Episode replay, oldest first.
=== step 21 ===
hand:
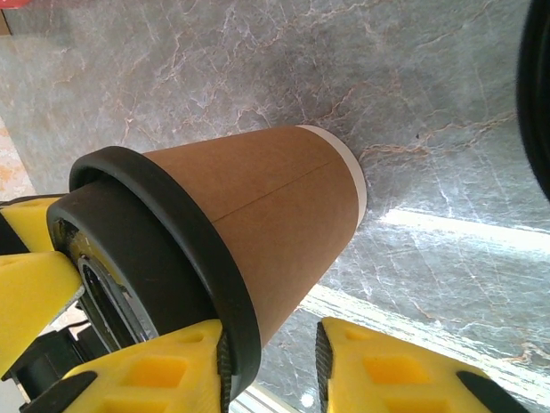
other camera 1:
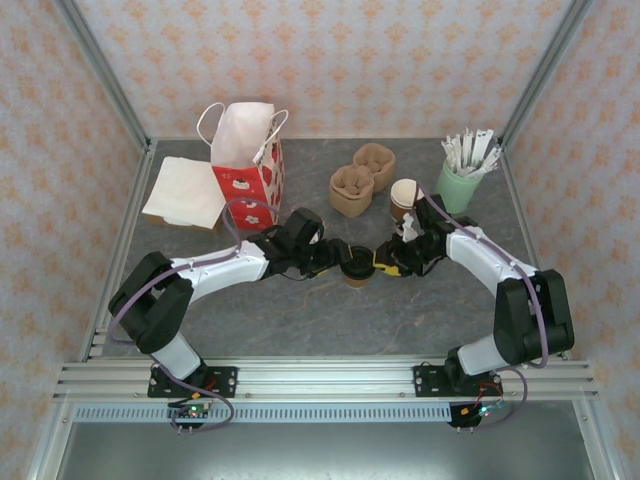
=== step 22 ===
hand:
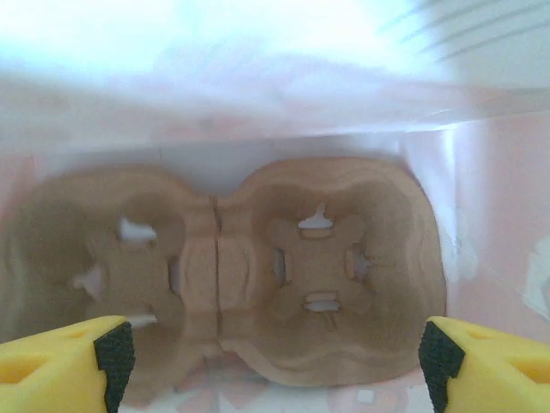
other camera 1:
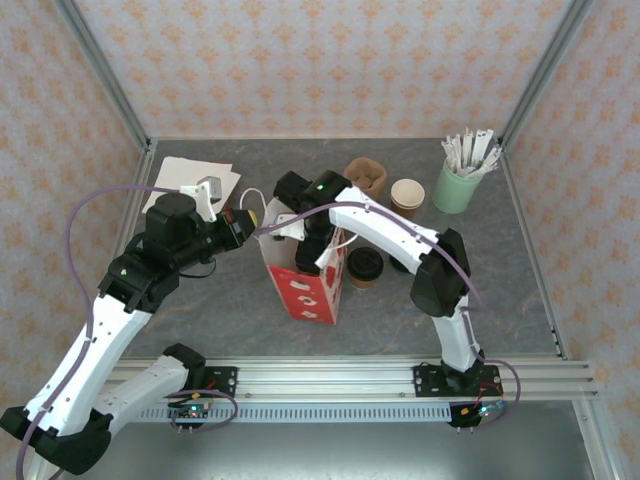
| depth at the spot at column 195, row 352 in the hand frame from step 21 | 7.1 cm |
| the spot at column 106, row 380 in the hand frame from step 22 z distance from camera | 8.1 cm |
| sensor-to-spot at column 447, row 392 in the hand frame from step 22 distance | 8.1 cm |
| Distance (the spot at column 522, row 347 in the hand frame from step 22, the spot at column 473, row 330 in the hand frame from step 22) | 1.0 cm |
